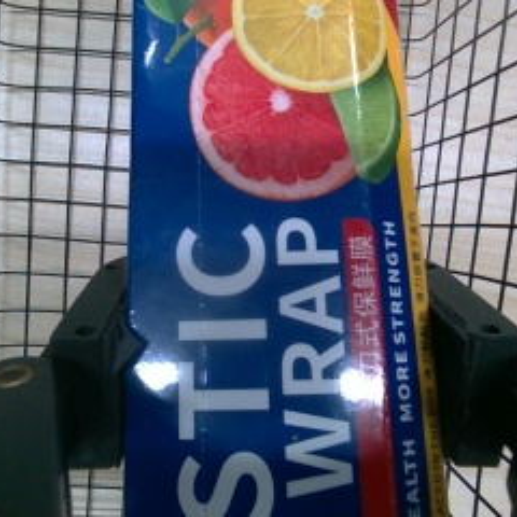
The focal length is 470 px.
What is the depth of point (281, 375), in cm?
6.4
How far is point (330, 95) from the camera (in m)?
0.069
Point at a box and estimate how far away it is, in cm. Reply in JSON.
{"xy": [283, 397], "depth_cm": 6.4}
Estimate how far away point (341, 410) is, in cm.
6.4
